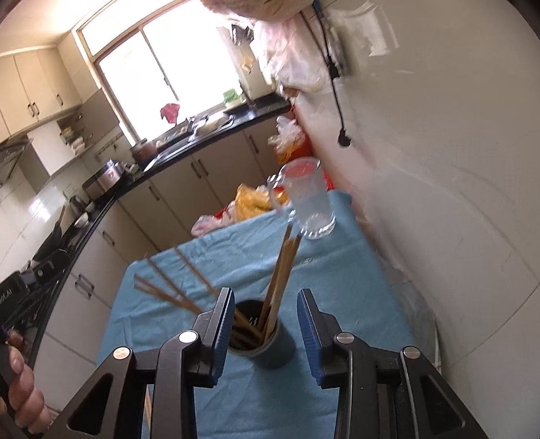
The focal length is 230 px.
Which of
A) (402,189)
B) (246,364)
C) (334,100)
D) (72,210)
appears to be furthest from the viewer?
(72,210)

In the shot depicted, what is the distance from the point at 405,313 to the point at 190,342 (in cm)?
48.3

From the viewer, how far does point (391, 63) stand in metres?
0.247

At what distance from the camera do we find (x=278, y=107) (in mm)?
1287

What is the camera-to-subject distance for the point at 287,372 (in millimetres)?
281

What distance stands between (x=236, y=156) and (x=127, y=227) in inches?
39.51

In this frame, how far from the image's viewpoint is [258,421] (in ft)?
0.743

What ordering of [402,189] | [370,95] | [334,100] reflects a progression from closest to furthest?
[370,95]
[402,189]
[334,100]

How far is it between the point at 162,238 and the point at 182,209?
36.7cm

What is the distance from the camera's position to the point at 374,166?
1.656ft

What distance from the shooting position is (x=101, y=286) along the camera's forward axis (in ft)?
3.443

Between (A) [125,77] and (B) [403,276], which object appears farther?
(A) [125,77]

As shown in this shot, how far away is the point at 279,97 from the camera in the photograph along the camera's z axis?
1559 mm

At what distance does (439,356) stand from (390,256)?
1.109 ft

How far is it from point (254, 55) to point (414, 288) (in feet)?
5.635

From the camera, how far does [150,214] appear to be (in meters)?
1.590

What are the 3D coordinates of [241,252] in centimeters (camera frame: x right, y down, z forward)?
(-6.7, 7.7, 52.4)

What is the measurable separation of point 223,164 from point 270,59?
1011 mm

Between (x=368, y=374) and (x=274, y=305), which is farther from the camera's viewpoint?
(x=274, y=305)

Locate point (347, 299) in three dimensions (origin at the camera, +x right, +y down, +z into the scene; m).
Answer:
(0.129, 0.130, 0.343)

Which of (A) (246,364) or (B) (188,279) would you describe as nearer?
(A) (246,364)

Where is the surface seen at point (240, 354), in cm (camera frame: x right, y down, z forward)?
(-3.6, 16.3, 23.7)

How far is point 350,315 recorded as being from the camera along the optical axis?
31.9 centimetres
